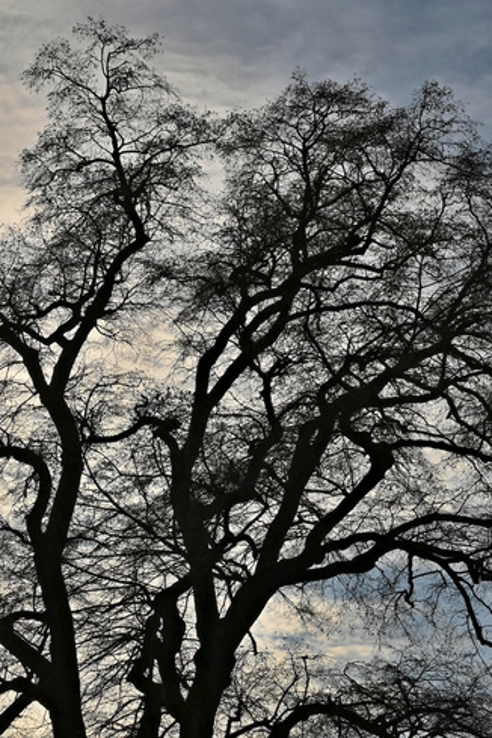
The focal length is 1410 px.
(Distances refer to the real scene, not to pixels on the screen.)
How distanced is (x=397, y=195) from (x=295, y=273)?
1909mm

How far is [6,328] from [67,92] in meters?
3.86

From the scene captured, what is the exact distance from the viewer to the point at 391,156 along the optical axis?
21.4 meters

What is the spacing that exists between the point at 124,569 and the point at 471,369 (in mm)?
5838

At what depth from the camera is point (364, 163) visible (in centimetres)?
2146

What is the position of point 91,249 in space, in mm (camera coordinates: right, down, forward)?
(-2381, -1825, 21728)

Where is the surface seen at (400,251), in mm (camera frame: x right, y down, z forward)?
(2290, -1734, 21360)

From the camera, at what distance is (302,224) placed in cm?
2135

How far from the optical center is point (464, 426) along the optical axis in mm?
20702

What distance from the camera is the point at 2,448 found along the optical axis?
2091cm

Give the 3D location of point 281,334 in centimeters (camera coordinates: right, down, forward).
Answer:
(54, -53, 2191)

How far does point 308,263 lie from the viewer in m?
21.5

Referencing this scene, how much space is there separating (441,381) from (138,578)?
5.26 metres

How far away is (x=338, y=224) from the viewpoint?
70.5 feet

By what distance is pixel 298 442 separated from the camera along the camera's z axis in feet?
66.6

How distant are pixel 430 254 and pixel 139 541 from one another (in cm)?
607

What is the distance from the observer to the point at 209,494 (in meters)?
18.7

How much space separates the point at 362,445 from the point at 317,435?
0.68 meters
